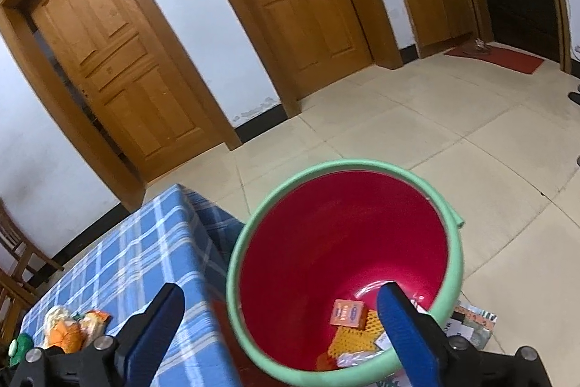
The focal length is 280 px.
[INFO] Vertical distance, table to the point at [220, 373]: 0.00 meters
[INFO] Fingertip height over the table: 0.08 meters
